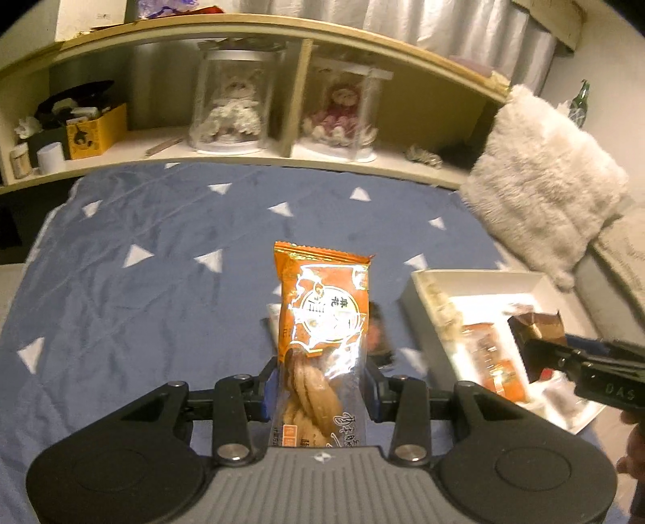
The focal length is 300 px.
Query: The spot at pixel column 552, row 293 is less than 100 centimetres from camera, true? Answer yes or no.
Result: Yes.
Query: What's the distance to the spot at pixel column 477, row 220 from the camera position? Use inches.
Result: Its depth is about 22.9 inches.
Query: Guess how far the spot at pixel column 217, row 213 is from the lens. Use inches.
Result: 16.2 inches or so.
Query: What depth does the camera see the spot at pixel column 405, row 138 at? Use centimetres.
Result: It's roughly 79.5 centimetres from the lens.
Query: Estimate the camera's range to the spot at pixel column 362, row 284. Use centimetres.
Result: It's about 15.2 centimetres away.
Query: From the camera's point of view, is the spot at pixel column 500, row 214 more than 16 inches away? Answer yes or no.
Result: Yes.
